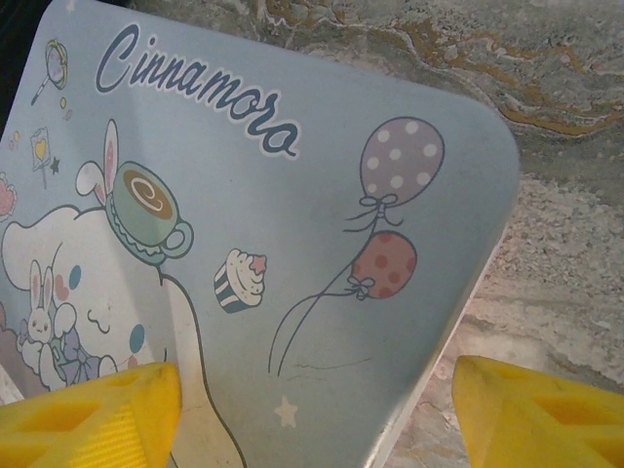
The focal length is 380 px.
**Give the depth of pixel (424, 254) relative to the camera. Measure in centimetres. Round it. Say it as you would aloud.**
seven centimetres

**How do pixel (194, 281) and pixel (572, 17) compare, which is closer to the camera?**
pixel (194, 281)

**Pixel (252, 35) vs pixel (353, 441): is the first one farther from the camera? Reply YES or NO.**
YES

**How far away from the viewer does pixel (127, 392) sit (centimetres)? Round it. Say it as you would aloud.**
seven centimetres

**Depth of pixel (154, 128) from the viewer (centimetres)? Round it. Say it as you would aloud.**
ten centimetres

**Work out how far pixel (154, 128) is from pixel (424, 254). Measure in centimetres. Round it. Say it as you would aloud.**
eight centimetres

